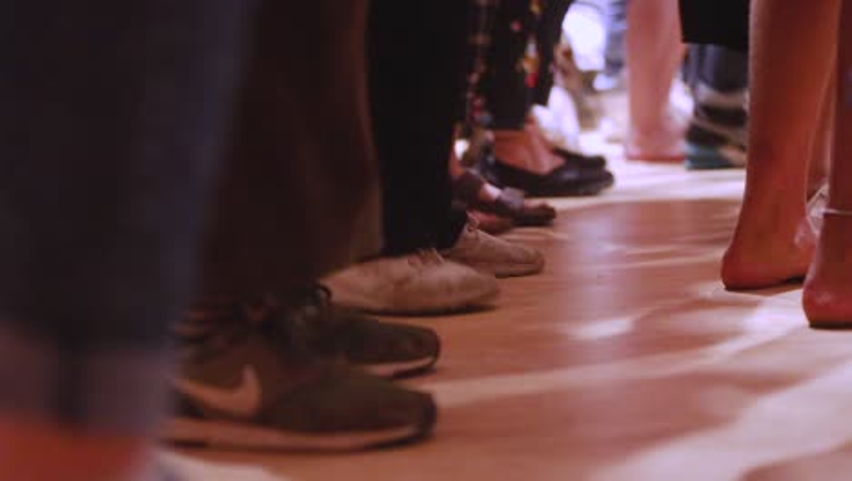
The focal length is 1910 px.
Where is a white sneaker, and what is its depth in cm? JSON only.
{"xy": [412, 285], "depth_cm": 233.0}
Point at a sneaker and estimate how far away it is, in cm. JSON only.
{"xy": [281, 394], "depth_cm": 169.6}
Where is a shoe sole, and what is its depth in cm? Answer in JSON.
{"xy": [283, 438], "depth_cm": 169.0}
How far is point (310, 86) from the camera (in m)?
1.60
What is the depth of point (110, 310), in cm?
112.3
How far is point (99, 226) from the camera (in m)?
1.12
